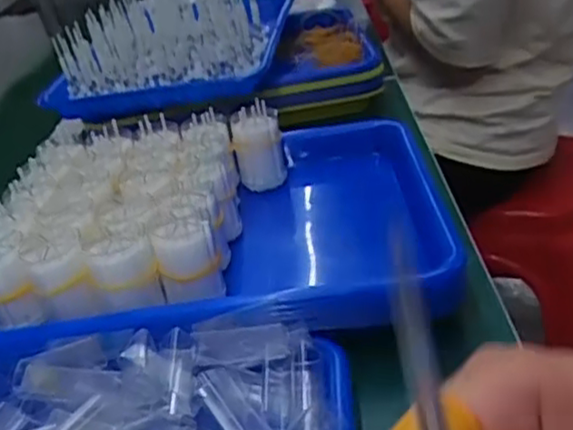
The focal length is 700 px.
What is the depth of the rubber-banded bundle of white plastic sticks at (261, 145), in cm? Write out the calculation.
Opposite edges: (255, 99), (271, 189)
Physical size ≈ 7.9 cm
Size in the image = √((271 - 255)² + (189 - 99)²) = 91 px
Depth = focal length · physical size / size in the image = 700 · 7.9 / 91 = 60.8 cm
